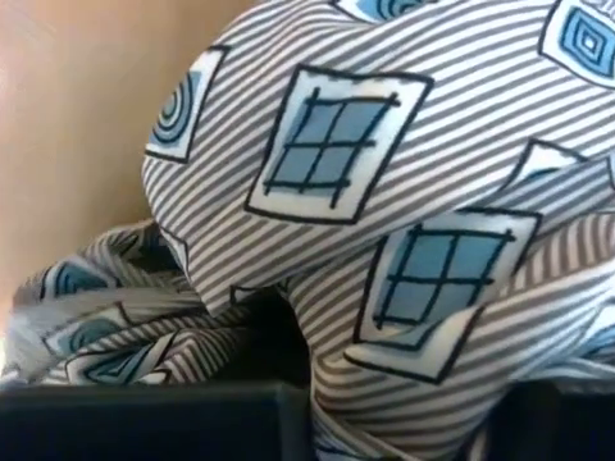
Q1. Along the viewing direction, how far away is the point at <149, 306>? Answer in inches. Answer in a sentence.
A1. The point at <149, 306> sits about 3.7 in away.

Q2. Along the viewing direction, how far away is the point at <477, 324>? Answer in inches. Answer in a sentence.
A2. The point at <477, 324> sits about 2.4 in away.

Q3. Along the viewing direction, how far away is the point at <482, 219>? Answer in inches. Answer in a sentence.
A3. The point at <482, 219> sits about 2.6 in away.

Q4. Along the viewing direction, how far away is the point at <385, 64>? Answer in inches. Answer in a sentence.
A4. The point at <385, 64> sits about 2.8 in away.

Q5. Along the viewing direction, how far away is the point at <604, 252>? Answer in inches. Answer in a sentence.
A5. The point at <604, 252> sits about 2.4 in away.

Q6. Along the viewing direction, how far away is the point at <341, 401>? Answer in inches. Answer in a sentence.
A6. The point at <341, 401> sits about 2.6 in away.

